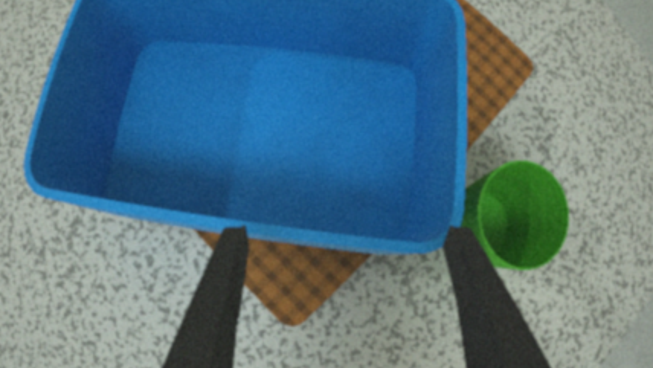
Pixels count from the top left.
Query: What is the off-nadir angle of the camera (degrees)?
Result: Approx. 10 degrees
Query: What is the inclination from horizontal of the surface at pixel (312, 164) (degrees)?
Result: Approx. 0 degrees
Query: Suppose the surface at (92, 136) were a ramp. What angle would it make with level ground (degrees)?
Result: Approx. 90 degrees
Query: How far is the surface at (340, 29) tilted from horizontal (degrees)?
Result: Approx. 90 degrees
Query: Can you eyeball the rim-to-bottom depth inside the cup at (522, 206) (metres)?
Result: Approx. 0.06 m
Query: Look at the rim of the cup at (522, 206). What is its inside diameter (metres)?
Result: Approx. 0.05 m
